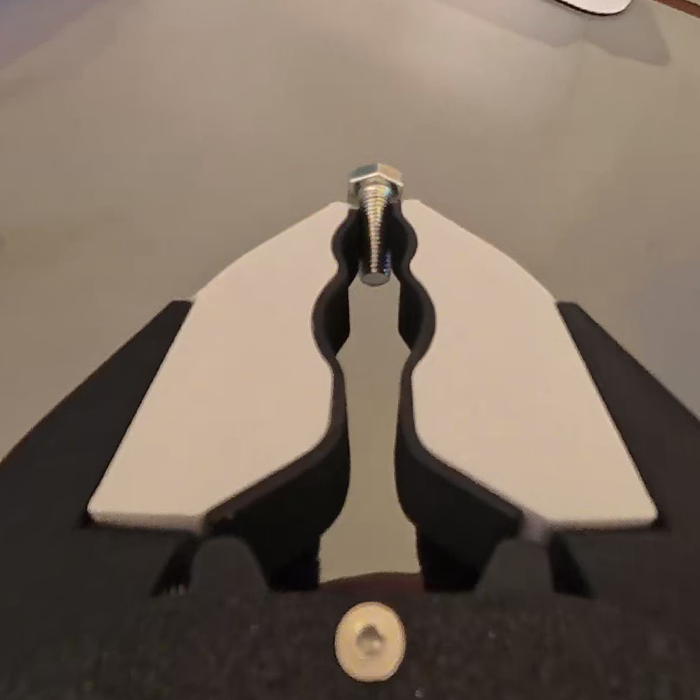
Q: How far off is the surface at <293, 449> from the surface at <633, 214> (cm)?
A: 27.4 cm
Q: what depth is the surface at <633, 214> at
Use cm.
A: 28.2 cm
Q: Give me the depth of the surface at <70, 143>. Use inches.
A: 10.4 in
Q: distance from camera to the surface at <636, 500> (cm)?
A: 6.8 cm
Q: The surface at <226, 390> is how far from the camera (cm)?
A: 8.1 cm
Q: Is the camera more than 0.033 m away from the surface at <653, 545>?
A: Yes
